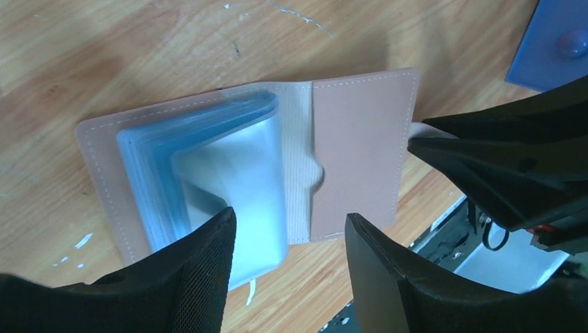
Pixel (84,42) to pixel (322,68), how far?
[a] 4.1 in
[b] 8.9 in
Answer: a
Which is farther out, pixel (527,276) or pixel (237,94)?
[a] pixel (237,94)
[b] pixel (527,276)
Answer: b
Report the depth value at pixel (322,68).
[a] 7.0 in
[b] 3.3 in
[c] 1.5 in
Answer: a
